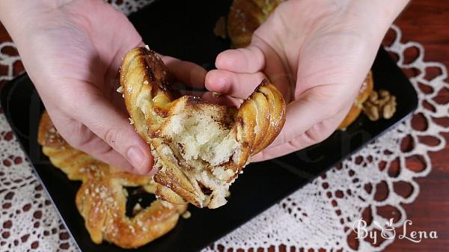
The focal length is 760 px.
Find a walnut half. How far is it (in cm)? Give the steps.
Position in the image: (379, 105)
Endpoints: (364, 113), (395, 97)
Apparent span = sqrt((395 - 364)^2 + (113 - 97)^2) = 35 px
Physical span: about 2.8 cm
Depth = focal length * physical span / apparent span = 760 * 2.8 / 35 = 60.8 cm
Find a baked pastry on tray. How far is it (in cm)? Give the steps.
Position in the image: (196, 131)
Endpoints: (121, 86), (248, 161)
Apparent span = sqrt((248 - 121)^2 + (161 - 86)^2) = 147 px
Physical span: about 8.8 cm
Depth = focal length * physical span / apparent span = 760 * 8.8 / 147 = 45.5 cm
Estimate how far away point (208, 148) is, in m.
0.456
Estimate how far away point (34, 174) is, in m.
0.594
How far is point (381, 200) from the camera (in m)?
0.597
